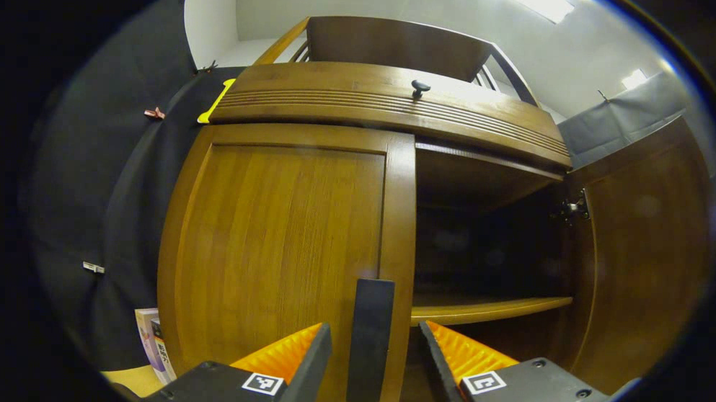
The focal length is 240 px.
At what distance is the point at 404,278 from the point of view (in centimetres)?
19.3

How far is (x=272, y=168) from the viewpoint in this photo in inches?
8.92

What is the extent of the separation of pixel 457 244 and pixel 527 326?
0.305m

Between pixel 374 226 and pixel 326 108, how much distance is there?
0.170m

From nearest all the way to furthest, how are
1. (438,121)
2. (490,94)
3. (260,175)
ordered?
(260,175), (438,121), (490,94)

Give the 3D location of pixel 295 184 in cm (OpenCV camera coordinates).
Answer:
(-6.2, -1.9, 22.2)

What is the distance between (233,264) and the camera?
0.189 meters

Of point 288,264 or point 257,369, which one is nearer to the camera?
point 257,369

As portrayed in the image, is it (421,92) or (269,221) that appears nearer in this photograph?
(269,221)

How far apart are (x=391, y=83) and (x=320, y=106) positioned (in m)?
0.112

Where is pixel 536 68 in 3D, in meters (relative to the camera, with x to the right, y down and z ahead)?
(1.808, -1.636, 1.470)

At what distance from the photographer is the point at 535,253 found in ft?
1.039

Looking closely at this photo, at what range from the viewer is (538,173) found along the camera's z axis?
27.0 centimetres

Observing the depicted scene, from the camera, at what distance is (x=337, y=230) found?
0.207 metres

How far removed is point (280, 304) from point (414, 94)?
0.320 metres

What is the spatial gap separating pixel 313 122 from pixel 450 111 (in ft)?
0.584

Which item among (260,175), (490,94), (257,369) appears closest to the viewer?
(257,369)

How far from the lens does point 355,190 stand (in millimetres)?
223

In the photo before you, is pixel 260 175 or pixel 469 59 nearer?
pixel 260 175

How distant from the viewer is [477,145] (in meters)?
0.267

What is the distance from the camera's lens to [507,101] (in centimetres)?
29.9

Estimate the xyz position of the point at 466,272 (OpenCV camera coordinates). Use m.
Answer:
(0.277, 0.207, 0.518)

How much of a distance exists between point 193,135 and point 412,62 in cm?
86.4
